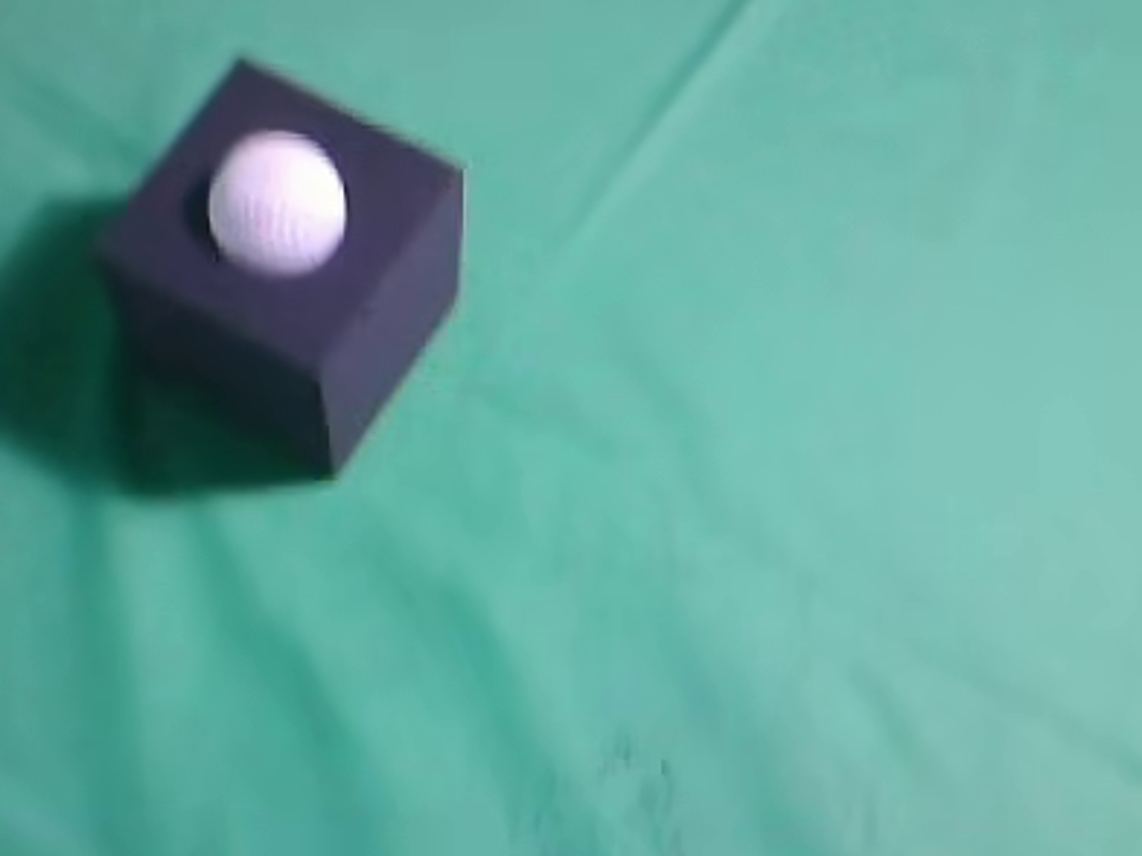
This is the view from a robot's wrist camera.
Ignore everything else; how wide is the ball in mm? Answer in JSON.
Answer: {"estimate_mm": 40}
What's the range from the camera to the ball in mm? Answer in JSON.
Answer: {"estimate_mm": 417}
